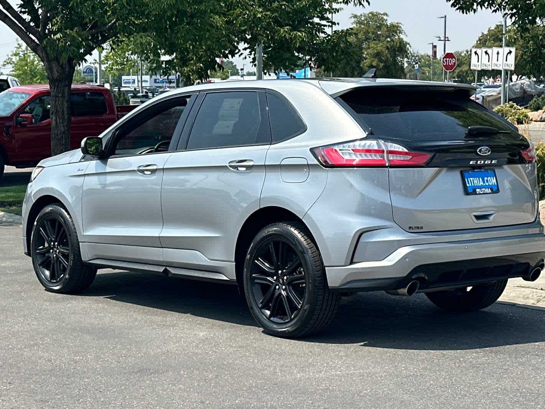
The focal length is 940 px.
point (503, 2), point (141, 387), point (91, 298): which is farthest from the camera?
point (503, 2)

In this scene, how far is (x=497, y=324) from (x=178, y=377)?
106 inches

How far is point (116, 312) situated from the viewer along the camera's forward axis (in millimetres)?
7610

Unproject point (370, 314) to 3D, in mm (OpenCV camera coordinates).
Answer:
(782, 872, 7519)

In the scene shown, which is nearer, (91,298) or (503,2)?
(91,298)

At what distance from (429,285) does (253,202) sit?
1.35 m

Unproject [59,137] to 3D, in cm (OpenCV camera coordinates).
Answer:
(-399, -125, 1767)

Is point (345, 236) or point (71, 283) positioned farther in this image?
point (71, 283)

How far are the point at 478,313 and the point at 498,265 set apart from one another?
1.25 meters

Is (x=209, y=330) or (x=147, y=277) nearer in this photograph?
(x=209, y=330)

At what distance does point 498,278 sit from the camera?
21.2 ft

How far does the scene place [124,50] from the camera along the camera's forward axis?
36472 mm

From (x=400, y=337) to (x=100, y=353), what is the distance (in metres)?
2.08

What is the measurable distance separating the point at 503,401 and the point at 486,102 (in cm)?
4755

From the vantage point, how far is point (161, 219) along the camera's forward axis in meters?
7.43

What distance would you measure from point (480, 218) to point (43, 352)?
3022 mm

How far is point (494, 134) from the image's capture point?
6.53m

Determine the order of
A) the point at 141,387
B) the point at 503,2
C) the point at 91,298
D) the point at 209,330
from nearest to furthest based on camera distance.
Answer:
the point at 141,387, the point at 209,330, the point at 91,298, the point at 503,2

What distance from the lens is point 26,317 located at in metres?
7.35

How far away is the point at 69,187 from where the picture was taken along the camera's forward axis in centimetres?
829

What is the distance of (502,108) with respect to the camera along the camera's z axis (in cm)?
2476

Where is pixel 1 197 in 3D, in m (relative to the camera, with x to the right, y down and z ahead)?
(-4.71, -0.12, 16.41)

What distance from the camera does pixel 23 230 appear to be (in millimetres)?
8705
